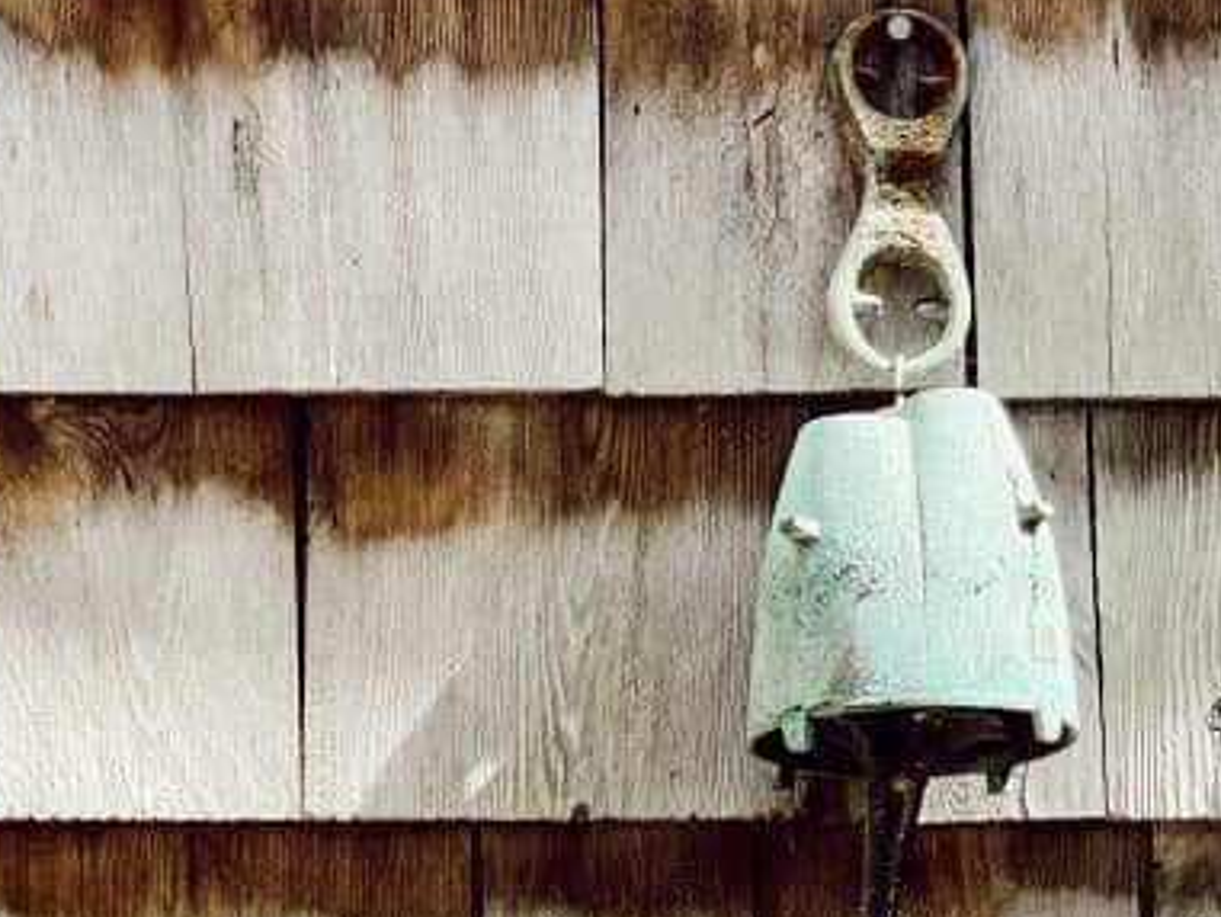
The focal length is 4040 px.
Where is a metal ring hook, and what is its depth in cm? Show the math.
Position in the image: (898, 206)
Edge pixels: (898, 11), (898, 395)
Apparent size = 395 - 11 = 384 px
True size: about 11.4 cm
Distance = focal length * true size / apparent size = 4040 * 11.4 / 384 = 119.9 cm
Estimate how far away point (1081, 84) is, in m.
1.207
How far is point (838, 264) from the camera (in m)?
1.198
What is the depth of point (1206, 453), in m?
1.215
